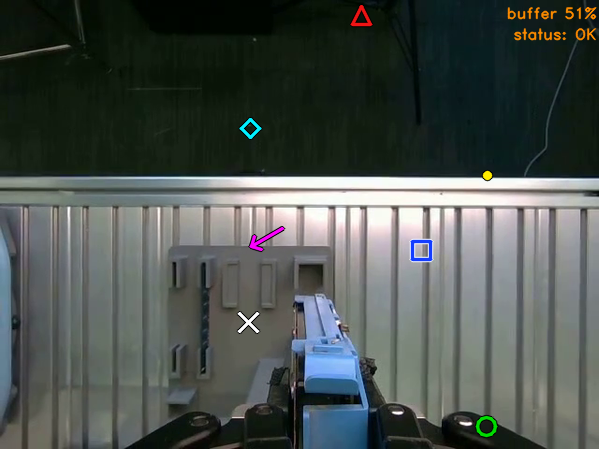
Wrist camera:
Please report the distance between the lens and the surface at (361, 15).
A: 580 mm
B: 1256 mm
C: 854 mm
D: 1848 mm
B
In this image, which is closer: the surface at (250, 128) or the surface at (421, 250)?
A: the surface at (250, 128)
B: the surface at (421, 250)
B
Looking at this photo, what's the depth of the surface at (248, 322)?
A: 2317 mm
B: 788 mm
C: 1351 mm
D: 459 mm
D
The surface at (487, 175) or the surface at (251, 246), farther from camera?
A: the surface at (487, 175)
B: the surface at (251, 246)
A
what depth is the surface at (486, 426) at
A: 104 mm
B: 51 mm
A
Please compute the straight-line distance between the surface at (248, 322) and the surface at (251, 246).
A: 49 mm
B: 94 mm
B
